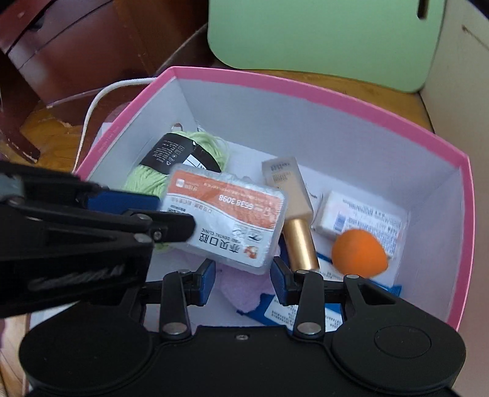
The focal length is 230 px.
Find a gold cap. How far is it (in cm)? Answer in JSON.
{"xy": [303, 258], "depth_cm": 16.7}
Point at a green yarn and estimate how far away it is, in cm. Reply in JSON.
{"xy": [145, 180], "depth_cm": 17.4}
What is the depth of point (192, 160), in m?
0.183
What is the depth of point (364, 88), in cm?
28.8
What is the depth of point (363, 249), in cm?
14.8
